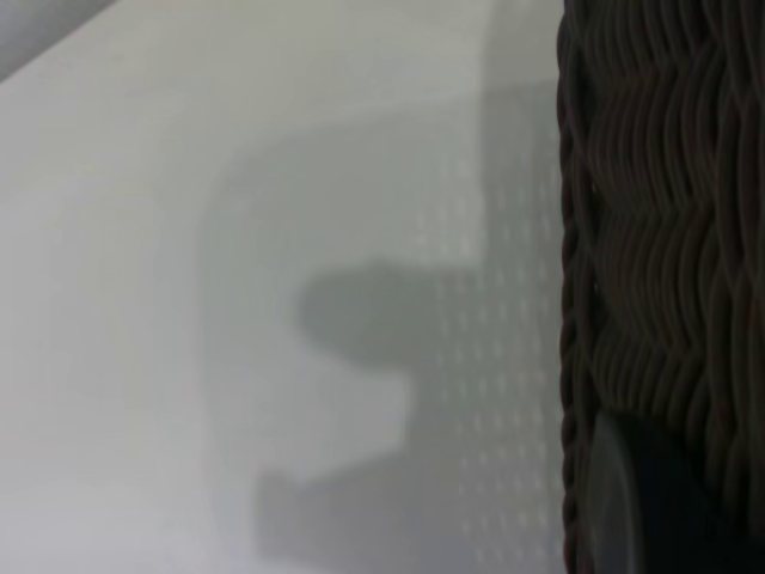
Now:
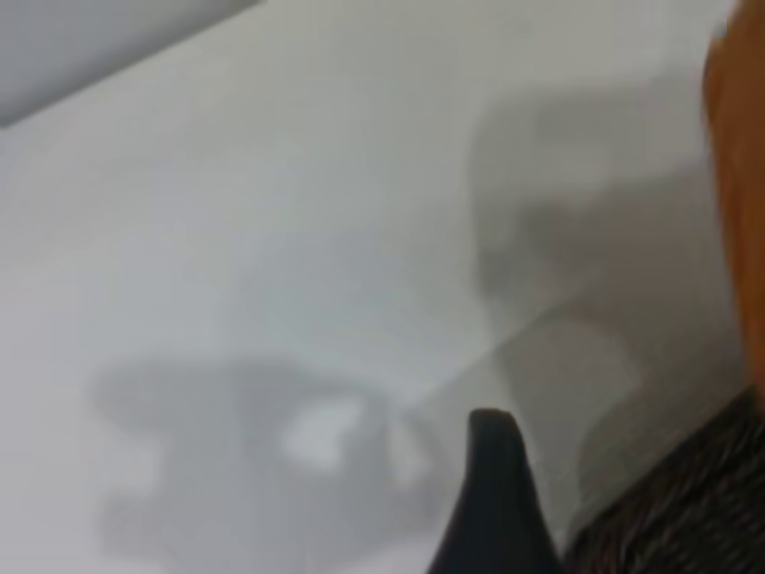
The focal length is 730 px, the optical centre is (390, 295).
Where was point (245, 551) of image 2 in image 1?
out of view
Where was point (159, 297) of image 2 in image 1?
[284, 258]
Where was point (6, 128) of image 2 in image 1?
[70, 29]
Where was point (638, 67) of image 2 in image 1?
out of view
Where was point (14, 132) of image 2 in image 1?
[80, 32]
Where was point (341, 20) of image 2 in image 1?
out of view
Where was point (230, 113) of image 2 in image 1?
out of view
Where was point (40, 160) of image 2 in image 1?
[114, 70]
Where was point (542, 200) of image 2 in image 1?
out of view
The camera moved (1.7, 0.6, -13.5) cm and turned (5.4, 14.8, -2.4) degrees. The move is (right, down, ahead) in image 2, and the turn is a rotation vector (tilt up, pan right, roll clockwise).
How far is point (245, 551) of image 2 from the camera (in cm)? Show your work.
In image 1: out of view, so can't triangulate
Estimated depth ≈ 34.7 cm
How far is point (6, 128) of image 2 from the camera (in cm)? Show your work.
In image 1: (70, 29)
Lens distortion: small
Without the rotation = (70, 29) rotated by (-5.4, -14.8, 2.4) degrees = (-161, 50)
Disparity in x = -161 − 6 = -167 px
Pixels from centre = -161 − 390 = -551 px
Depth = (focal length × move right − pixels from centre × move ahead) ÷ disparity = (730 × 1.7 − (-551) × (-13.5)) ÷ (-167) = (1241 − 7438.5) ÷ (-167) = -6197.5 ÷ (-167) = 37.1 cm
